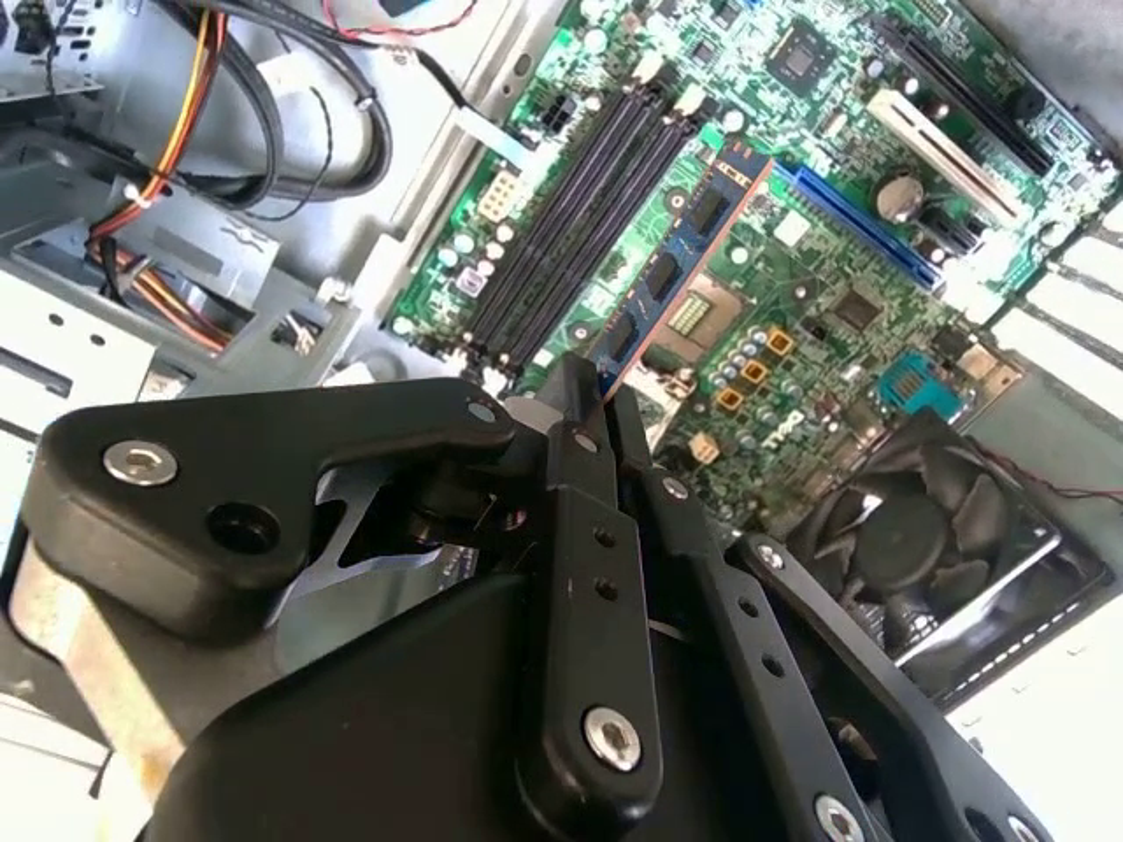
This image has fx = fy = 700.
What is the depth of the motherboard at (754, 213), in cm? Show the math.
Real size: about 25.2 cm
Edge pixels: (530, 86), (1014, 362)
Size in the image = sqrt((1014 - 530)^2 + (362 - 86)^2) = 557 px
Depth = focal length * real size / size in the image = 700 * 25.2 / 557 = 31.7 cm
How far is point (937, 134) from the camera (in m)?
0.281
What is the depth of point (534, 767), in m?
0.060
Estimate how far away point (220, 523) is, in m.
0.070
